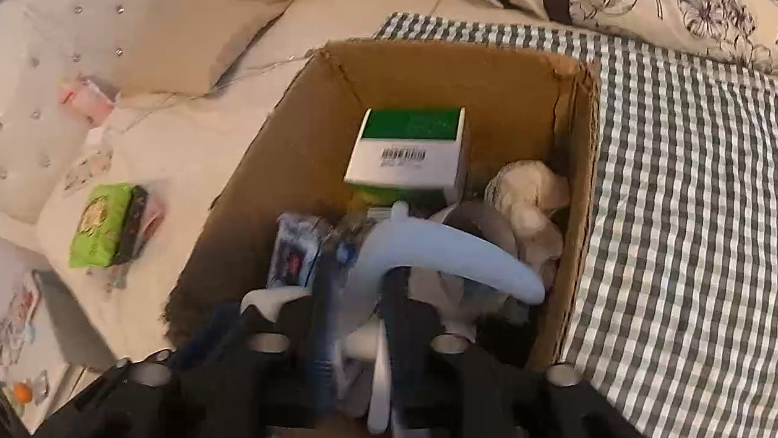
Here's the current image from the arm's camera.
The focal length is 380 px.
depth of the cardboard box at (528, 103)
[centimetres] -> 26.4 cm.
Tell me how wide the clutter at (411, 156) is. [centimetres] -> 9.5 cm.
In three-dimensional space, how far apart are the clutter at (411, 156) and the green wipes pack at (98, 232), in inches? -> 16.5 in.
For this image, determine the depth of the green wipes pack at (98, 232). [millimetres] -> 428 mm.
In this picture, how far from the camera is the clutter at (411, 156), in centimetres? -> 30.0 cm.
